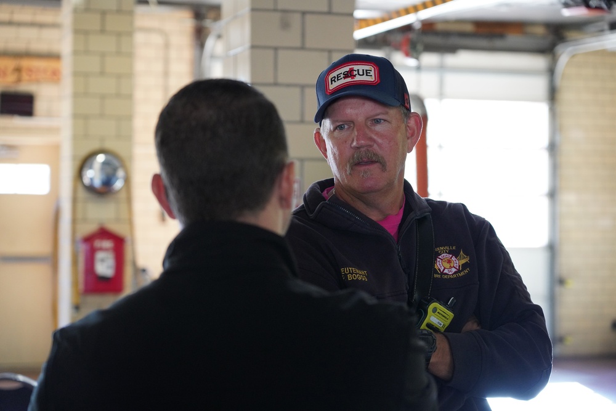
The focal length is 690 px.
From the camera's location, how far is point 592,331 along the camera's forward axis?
890 centimetres

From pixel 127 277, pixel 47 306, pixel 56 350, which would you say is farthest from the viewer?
pixel 47 306

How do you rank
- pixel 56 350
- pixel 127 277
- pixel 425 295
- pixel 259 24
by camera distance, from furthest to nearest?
pixel 127 277, pixel 259 24, pixel 425 295, pixel 56 350

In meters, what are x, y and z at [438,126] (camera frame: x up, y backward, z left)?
(0.99, -8.53, -1.63)

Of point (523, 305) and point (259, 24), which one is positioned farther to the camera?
point (259, 24)

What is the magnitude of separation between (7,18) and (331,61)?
5.66m

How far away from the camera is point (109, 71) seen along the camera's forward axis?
16.9 feet

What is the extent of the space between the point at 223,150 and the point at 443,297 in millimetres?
942

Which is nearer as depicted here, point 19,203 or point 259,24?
point 259,24

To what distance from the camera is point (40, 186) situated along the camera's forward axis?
782 cm

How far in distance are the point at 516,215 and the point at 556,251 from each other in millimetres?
702

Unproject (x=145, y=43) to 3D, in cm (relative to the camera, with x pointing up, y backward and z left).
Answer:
(179, -757, 179)

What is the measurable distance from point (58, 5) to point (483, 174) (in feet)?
17.4

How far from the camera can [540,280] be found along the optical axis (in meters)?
8.88

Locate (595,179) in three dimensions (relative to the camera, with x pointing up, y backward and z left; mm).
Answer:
(339, -8992, -3764)

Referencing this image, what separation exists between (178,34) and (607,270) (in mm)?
6152

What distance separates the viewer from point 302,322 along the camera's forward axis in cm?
92

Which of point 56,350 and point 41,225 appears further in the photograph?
point 41,225

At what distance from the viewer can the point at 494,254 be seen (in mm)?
1832

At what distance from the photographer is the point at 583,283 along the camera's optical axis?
8906mm

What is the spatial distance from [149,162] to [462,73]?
13.1 feet

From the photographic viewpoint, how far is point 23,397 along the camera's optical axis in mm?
2295

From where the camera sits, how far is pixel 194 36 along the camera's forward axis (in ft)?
25.2
